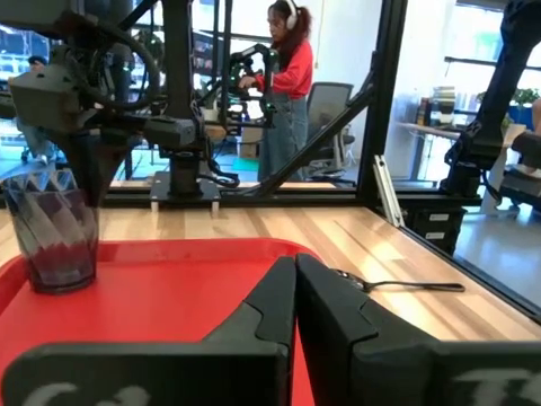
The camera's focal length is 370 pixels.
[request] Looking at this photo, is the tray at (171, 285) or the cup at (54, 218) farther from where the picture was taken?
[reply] The tray.
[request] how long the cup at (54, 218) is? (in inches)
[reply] Approximately 5.0 in.
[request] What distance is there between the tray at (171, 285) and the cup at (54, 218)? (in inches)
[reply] Approximately 5.6 in.
